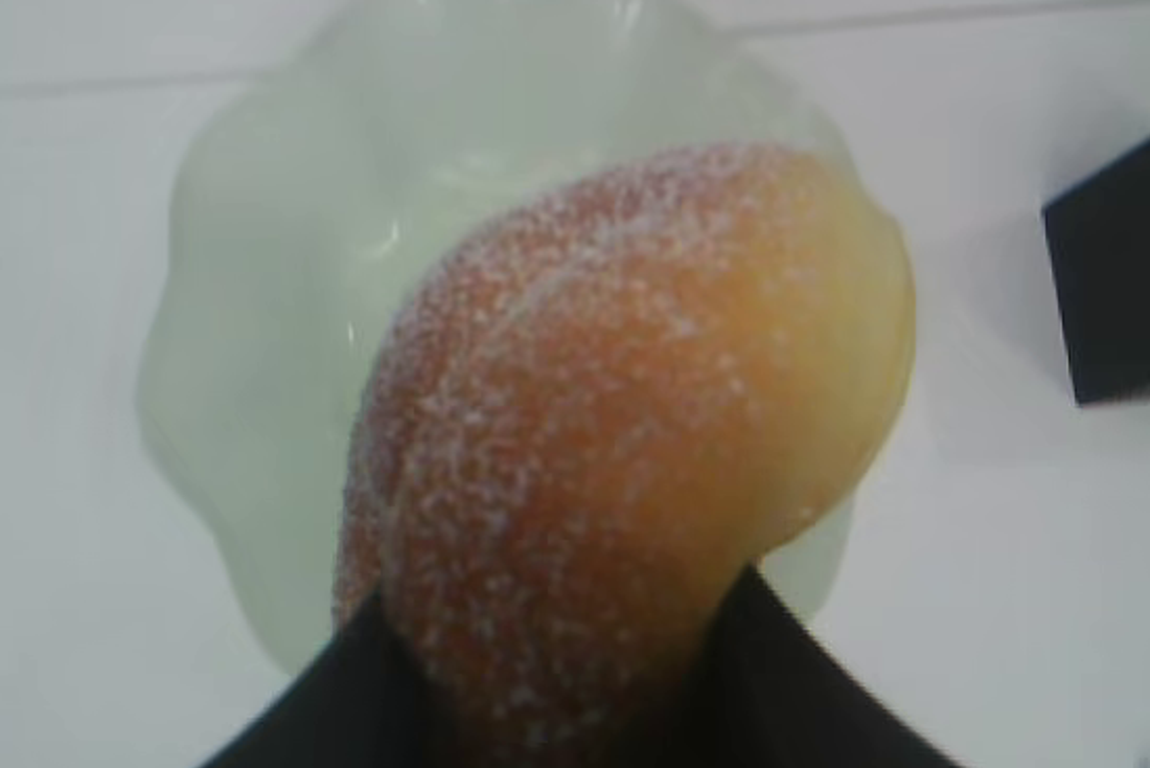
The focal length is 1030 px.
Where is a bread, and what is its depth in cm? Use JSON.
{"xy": [611, 478], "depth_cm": 8.6}
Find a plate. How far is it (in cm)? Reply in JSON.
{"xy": [237, 352], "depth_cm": 30.4}
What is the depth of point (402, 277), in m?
0.344
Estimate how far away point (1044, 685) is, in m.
0.336
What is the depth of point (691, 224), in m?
0.100
